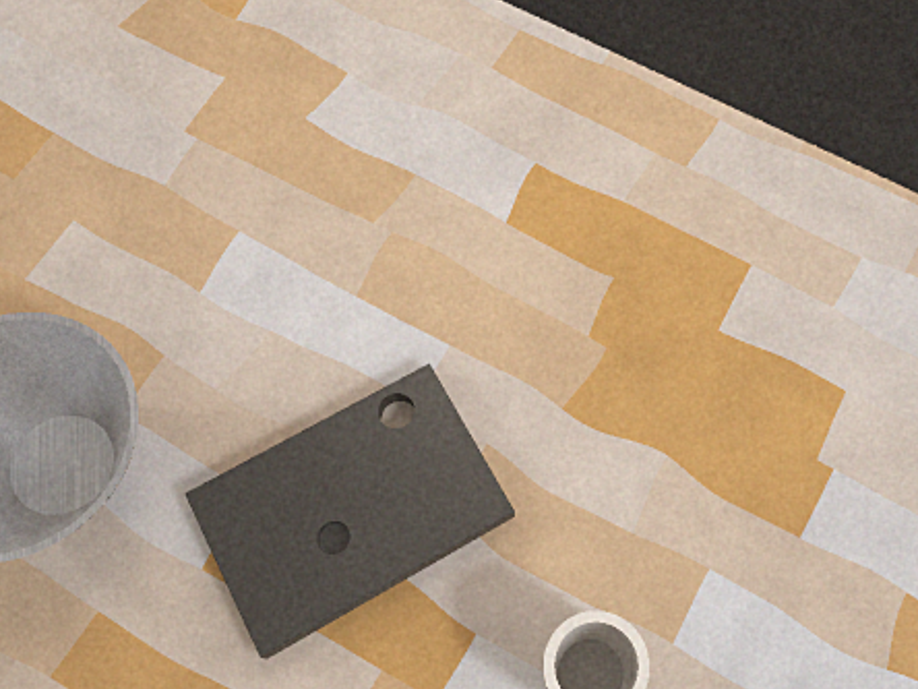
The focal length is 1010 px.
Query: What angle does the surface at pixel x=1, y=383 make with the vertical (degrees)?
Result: 28°.
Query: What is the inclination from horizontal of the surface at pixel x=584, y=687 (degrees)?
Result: 0°.
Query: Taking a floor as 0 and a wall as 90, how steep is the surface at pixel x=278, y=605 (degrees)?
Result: 0°.
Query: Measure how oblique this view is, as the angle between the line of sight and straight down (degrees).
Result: 22°.
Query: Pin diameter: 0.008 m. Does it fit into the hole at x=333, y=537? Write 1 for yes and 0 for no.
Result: 1
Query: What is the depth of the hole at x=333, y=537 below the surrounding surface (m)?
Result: 0.006 m.
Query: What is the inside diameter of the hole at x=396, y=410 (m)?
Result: 0.019 m.
